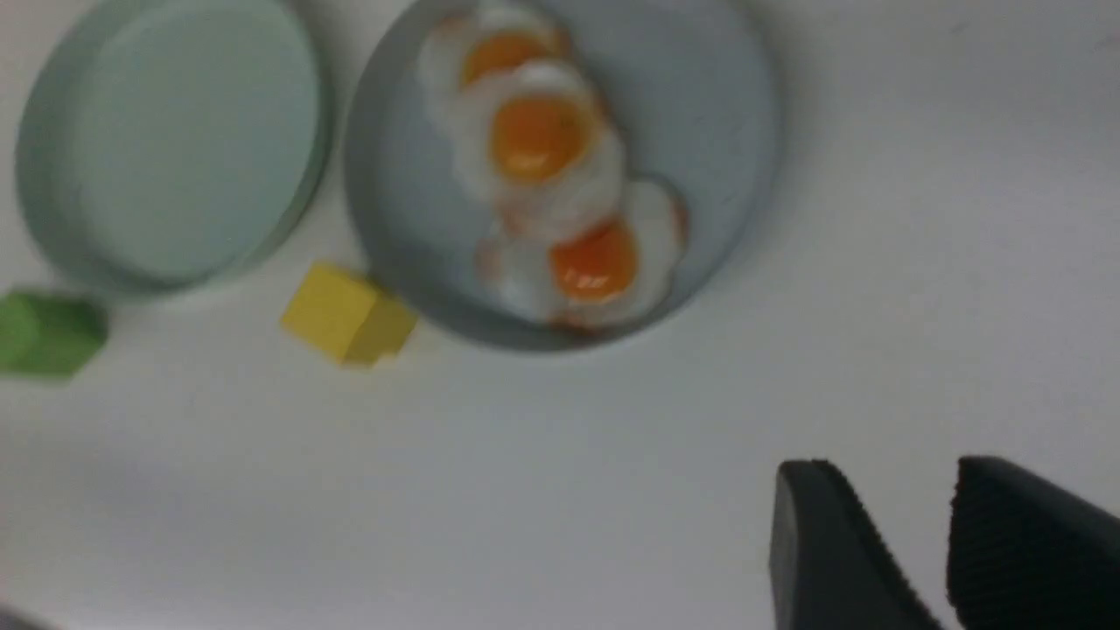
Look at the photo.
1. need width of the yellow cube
49 mm
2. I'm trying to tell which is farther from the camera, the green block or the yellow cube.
the green block
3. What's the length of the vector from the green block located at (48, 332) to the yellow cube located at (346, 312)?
164 mm
